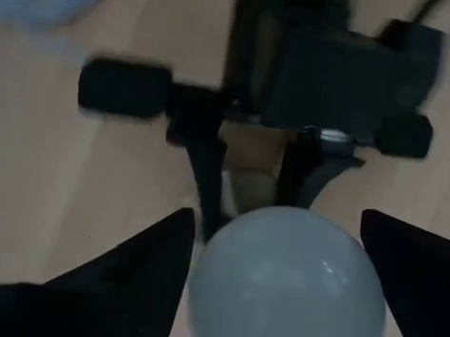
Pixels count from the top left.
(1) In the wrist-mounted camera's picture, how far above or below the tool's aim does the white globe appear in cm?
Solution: down by 0.5 cm
